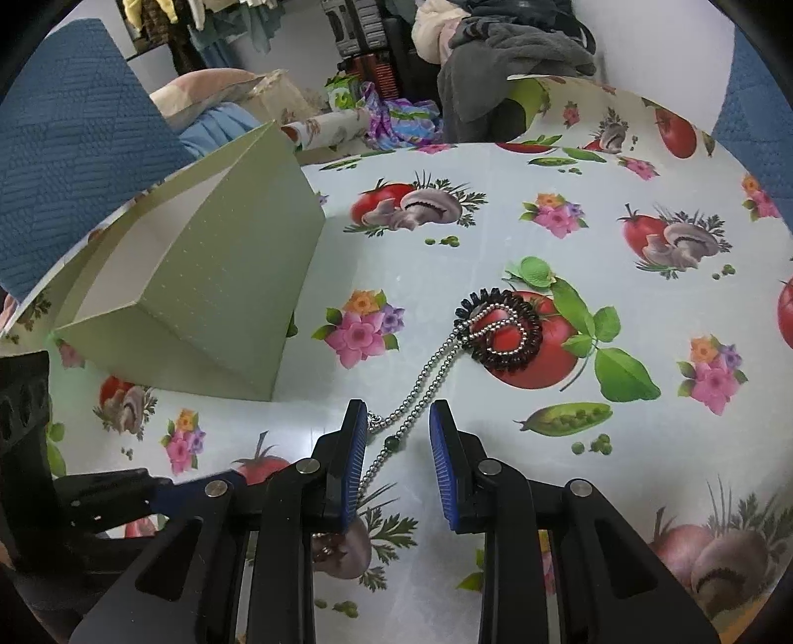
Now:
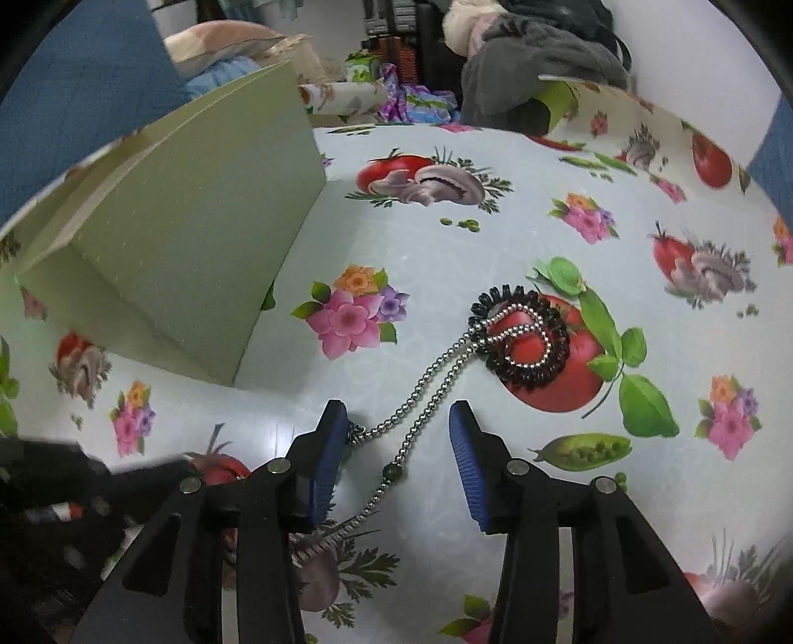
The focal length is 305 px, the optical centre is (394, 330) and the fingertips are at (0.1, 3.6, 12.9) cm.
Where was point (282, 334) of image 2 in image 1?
[306, 354]
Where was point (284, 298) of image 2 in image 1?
[304, 325]
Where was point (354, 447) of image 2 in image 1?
[373, 433]
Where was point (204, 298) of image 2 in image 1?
[242, 333]
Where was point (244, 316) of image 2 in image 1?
[274, 344]
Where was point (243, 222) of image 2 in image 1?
[262, 268]
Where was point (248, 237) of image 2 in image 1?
[268, 279]
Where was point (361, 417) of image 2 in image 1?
[377, 409]
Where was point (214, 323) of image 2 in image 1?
[252, 352]
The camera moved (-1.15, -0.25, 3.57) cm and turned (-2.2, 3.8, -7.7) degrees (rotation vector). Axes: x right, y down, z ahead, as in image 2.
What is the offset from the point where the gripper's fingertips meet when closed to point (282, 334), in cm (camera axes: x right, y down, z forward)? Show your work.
In image 1: (306, 354)
Lens distortion: small
Without the rotation = (306, 354) rotated by (2.2, -3.8, 7.7) degrees = (282, 329)
Parallax in y = 329 - 334 = -5 px, too small to triangulate
Depth by eye ≈ 15.3 cm
Right of the camera ≈ -5.9 cm
Down from the camera ≈ 0.2 cm
Offset = (right, down, depth) - fingertips = (-5.9, 0.2, 15.3) - (0.1, 3.6, 12.9) = (-6.0, -3.4, 2.4) cm
Between the fingers? no
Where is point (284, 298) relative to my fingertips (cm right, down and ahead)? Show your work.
In image 1: (304, 325)
Lens distortion: small
Without the rotation = (304, 325) rotated by (2.2, -3.8, 7.7) degrees = (284, 299)
Parallax in y = 299 - 298 = 1 px, too small to triangulate
Depth by eye ≈ 16.4 cm
Right of the camera ≈ -6.2 cm
Down from the camera ≈ -1.8 cm
Offset = (right, down, depth) - fingertips = (-6.2, -1.8, 16.4) - (0.1, 3.6, 12.9) = (-6.3, -5.4, 3.5) cm
Between the fingers? no
